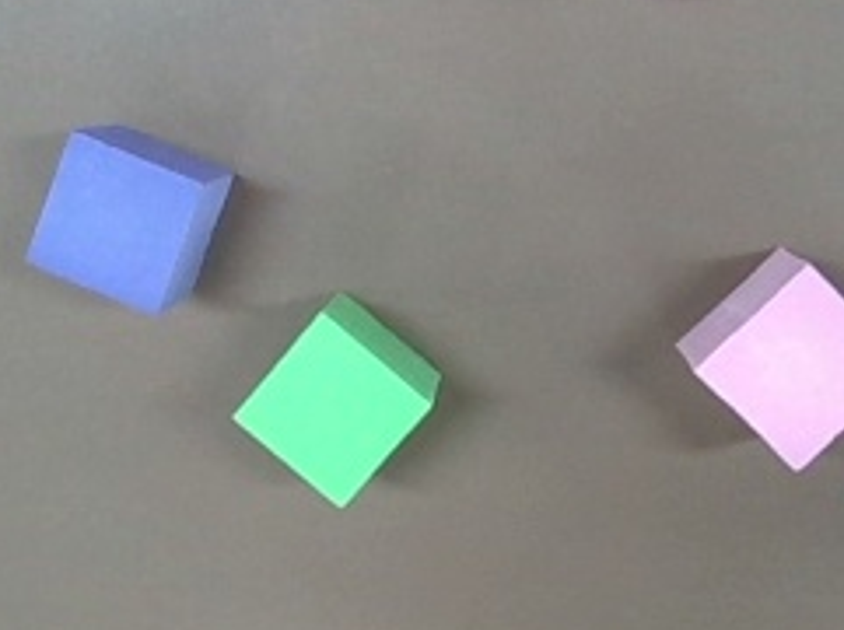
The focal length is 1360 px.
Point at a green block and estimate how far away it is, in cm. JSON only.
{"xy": [348, 390], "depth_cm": 55.9}
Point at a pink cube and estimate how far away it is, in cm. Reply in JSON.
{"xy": [786, 348], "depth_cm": 54.3}
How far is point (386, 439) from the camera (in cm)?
56.1
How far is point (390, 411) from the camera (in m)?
0.56
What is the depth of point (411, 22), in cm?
59.3
